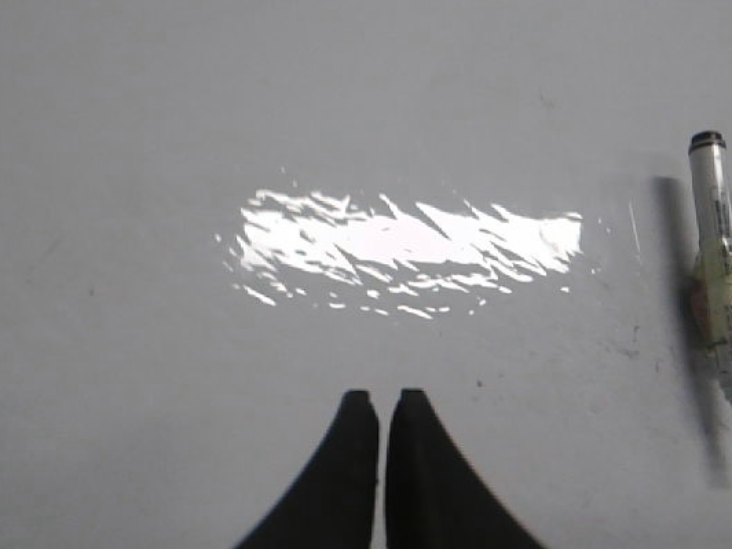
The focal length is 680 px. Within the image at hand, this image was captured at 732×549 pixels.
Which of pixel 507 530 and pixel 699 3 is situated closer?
pixel 507 530

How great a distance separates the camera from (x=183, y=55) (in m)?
0.275

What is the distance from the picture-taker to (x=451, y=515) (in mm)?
78

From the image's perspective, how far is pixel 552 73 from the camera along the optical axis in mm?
320

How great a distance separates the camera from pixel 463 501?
0.264 ft

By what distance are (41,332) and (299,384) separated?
8.6cm

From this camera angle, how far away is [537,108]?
310mm

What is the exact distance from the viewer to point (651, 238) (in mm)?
299

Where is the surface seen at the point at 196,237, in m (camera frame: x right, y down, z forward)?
(-0.062, -0.014, 0.250)

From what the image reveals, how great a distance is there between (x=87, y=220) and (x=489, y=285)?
0.152 m

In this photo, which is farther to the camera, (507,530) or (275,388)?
(275,388)

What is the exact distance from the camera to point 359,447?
0.092m

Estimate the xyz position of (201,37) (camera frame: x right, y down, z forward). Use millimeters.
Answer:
(-68, -98, 280)

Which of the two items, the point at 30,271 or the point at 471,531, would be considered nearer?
the point at 471,531

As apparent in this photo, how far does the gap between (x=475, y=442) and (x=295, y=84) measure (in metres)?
0.160

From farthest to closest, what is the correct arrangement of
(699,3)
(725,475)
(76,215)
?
1. (699,3)
2. (725,475)
3. (76,215)

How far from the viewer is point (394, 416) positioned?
10.3cm

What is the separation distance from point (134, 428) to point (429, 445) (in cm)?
15.7

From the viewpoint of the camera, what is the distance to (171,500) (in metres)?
0.220

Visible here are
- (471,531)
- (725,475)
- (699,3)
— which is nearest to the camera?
(471,531)

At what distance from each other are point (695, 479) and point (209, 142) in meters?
0.227

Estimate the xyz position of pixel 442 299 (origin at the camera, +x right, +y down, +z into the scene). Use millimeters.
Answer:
(30, 10, 263)

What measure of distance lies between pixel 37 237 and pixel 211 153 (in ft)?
0.221
